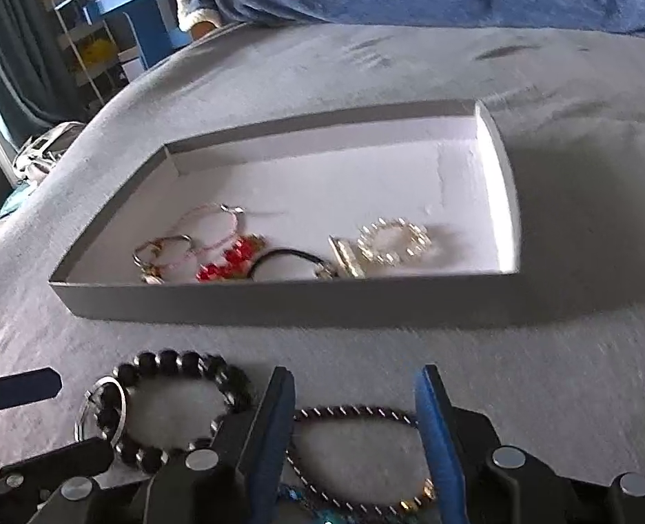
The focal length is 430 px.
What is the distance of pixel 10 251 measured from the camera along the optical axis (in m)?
0.375

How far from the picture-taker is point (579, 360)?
0.533 feet

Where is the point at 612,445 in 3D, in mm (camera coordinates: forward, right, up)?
(129, 115, -73)

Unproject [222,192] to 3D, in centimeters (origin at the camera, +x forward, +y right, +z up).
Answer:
(34.6, -8.4, 5.8)

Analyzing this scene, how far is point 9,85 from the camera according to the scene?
1375 mm

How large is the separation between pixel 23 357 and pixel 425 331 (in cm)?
28.6

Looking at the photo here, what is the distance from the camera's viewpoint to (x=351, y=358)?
0.197m

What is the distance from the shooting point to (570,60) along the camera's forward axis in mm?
445

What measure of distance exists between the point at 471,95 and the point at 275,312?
1.060ft

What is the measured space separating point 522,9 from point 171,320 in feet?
2.712

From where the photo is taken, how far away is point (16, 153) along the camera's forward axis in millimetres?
1558

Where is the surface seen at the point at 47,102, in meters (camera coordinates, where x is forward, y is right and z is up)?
(1.596, -1.306, 0.757)

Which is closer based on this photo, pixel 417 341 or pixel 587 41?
pixel 417 341

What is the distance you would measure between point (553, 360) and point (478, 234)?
9.3 cm

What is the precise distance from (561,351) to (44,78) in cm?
221.6

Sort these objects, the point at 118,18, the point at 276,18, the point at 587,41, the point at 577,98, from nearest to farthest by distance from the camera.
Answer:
1. the point at 577,98
2. the point at 587,41
3. the point at 276,18
4. the point at 118,18

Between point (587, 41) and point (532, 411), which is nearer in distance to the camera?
point (532, 411)

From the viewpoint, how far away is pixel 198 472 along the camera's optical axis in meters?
0.074

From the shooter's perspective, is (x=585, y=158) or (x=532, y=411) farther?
(x=585, y=158)

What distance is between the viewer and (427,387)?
0.103 metres

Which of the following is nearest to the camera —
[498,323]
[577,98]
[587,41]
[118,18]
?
[498,323]

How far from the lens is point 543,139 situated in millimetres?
309

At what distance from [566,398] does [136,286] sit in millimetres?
222
